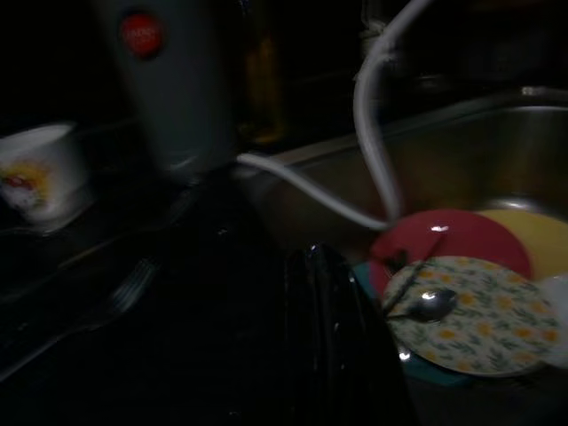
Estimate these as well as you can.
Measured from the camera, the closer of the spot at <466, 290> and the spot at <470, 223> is the spot at <466, 290>.
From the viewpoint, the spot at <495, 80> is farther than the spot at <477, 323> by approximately 17.5 centimeters.
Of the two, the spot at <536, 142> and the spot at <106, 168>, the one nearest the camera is the spot at <106, 168>.
